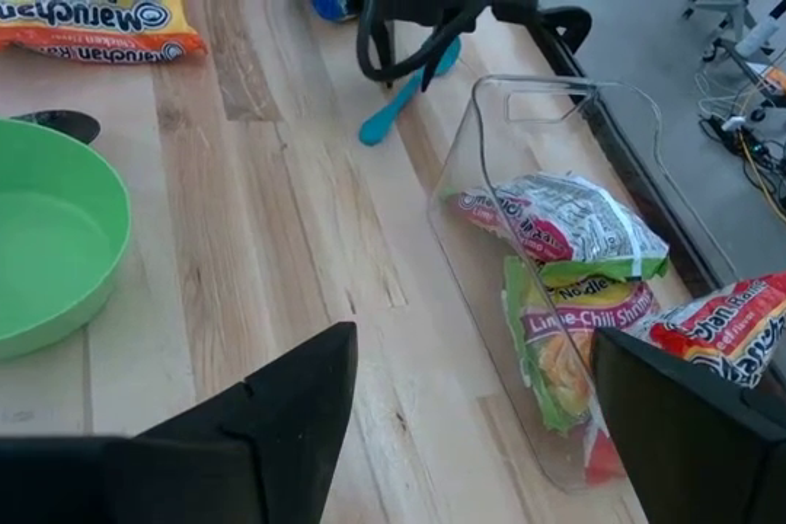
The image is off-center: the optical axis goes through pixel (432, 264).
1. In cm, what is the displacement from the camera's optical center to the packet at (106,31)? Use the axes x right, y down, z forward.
(-21.5, -15.5, 31.0)
